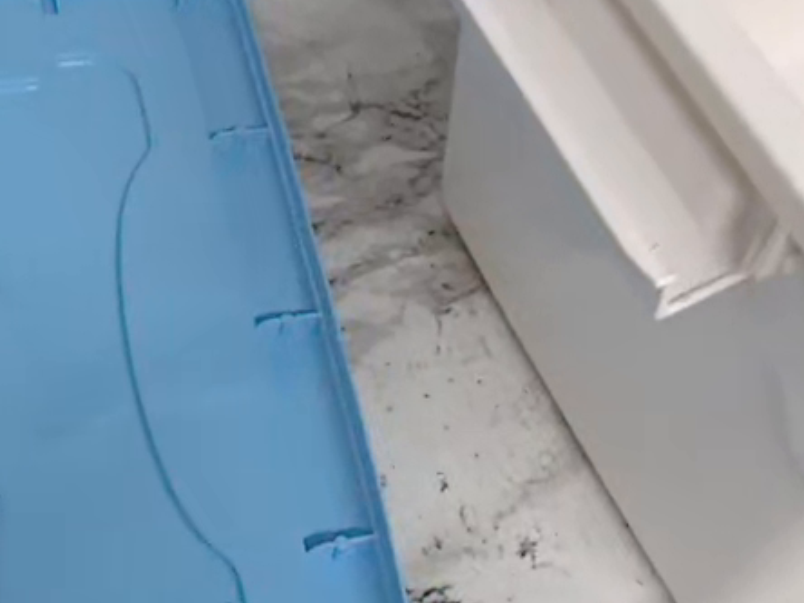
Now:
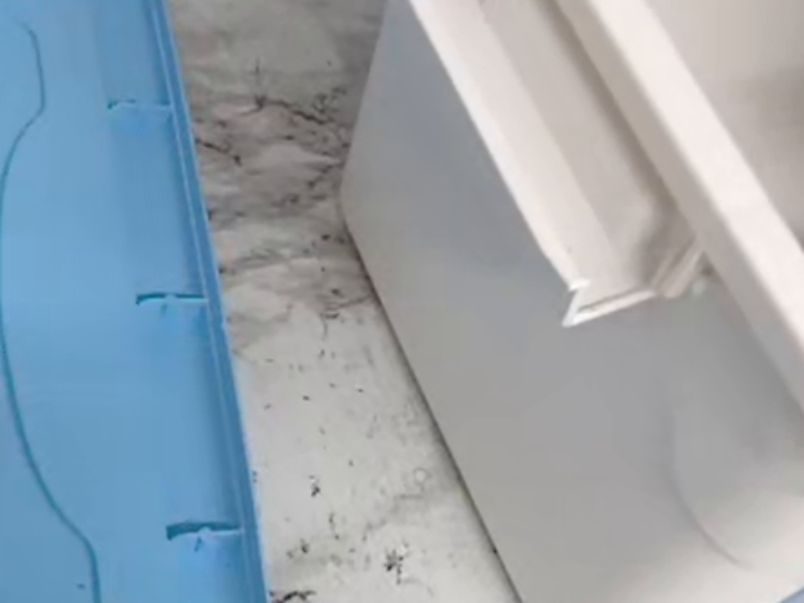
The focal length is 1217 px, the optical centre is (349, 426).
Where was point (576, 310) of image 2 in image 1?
[667, 303]
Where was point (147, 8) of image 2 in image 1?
[237, 33]
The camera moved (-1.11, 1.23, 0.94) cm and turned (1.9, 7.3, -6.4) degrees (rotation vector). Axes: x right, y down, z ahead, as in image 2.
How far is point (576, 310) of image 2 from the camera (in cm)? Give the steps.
Match in image 1: (667, 303)
Lens distortion: small
With the camera's turn undone = (667, 303) rotated by (-1.9, -7.3, 6.4) degrees = (515, 373)
Parallax in y = 373 − 310 = 63 px
Pixels from centre = 373 − 426 = -53 px
Depth = (focal length × move down − pixels from centre × move ahead) ÷ parallax = (1217 × 1.23 − (-53) × 0.94) ÷ 63 = (1496.91 − (-49.82)) ÷ 63 = 1546.73 ÷ 63 = 24.6 cm
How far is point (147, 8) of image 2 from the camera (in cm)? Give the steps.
Match in image 1: (237, 33)
Lens distortion: small, but non-square pixels can throw off triangulation
Depth ≈ 43.3 cm
